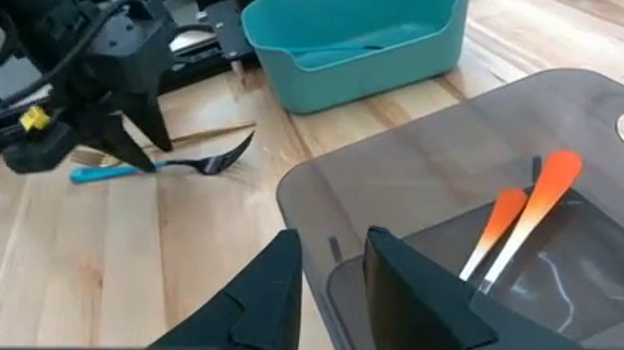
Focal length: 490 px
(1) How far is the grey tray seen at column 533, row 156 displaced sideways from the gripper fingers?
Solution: Estimate: 5.8 in right.
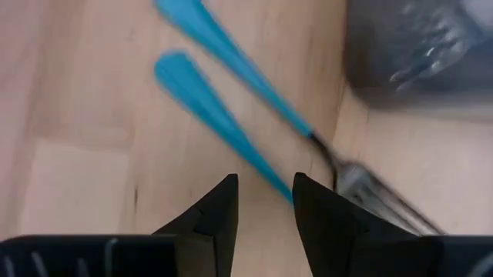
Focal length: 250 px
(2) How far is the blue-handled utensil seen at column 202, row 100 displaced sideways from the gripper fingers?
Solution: Estimate: 1.2 in left.
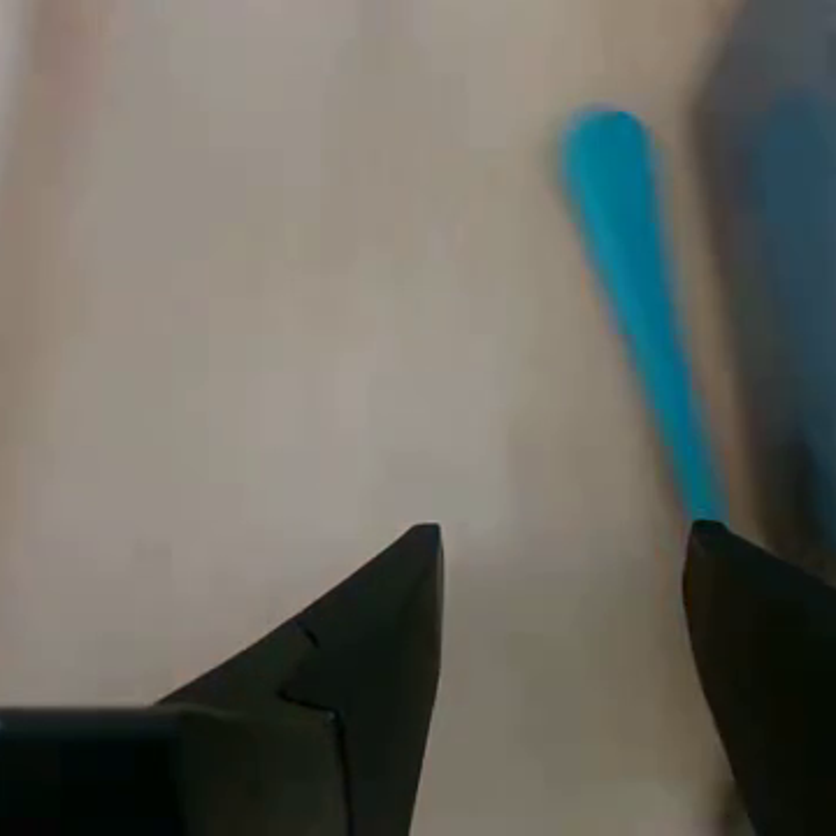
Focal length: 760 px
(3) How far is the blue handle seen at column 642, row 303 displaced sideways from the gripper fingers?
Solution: Estimate: 0.6 in right.
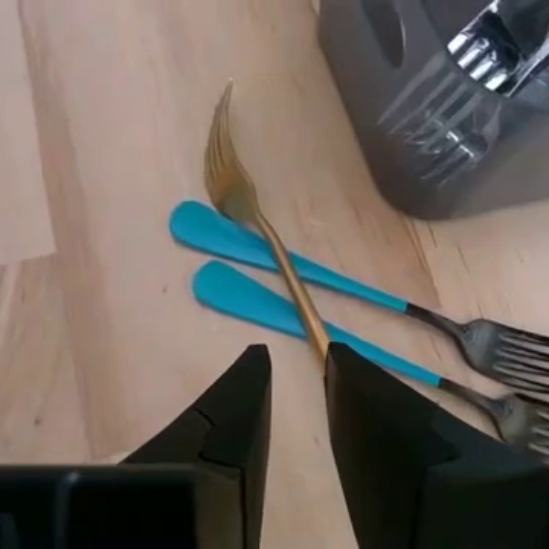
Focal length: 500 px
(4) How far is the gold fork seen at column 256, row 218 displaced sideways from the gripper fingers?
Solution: Estimate: 0.4 in left.
